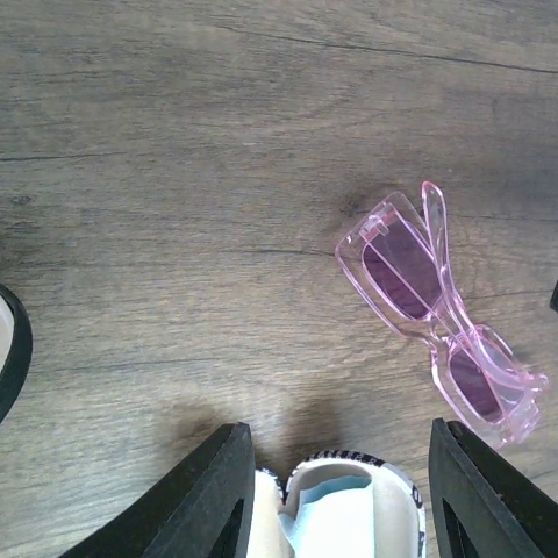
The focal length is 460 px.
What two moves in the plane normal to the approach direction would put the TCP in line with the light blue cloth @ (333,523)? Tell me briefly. You'd go 0.00 m to the left and 0.10 m down.
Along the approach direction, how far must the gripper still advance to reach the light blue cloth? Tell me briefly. Around 0.06 m to go.
